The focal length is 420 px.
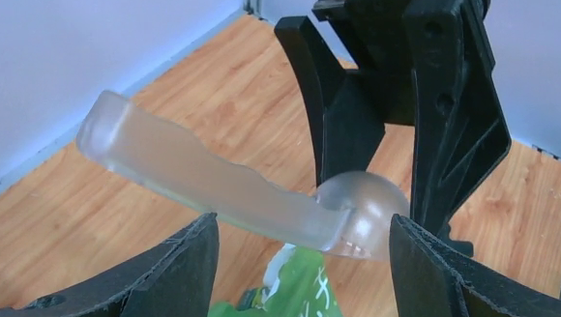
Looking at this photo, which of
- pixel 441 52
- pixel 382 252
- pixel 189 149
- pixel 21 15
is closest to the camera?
pixel 189 149

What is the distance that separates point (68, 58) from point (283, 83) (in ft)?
1.114

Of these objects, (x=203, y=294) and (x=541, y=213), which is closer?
(x=203, y=294)

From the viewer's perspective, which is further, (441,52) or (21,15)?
(21,15)

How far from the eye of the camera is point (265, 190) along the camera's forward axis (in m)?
0.162

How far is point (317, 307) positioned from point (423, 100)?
0.712ft

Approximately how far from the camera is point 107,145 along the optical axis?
0.125 meters

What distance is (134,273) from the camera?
3.57 inches

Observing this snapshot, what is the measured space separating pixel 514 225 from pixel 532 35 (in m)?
0.310

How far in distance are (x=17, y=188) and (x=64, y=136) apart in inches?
4.03

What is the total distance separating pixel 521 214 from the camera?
0.612 m

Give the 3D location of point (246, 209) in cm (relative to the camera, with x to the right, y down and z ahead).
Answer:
(-1.3, 1.9, 15.9)

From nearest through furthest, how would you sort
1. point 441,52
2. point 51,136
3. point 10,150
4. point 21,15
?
point 441,52
point 21,15
point 10,150
point 51,136

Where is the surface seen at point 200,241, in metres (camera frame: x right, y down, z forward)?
(-0.023, 0.024, 0.121)

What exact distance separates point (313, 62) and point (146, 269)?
0.157 meters

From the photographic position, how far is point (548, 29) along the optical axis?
63.4 centimetres

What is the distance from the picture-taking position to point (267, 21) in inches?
34.42

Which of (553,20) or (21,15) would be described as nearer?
(21,15)

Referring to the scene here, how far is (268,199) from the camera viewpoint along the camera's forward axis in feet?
0.536

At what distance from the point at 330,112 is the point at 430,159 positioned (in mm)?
66

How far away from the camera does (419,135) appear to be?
0.191m

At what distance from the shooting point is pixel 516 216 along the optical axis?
0.608 meters

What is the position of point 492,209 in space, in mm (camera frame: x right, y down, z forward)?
(325, 78, 615)
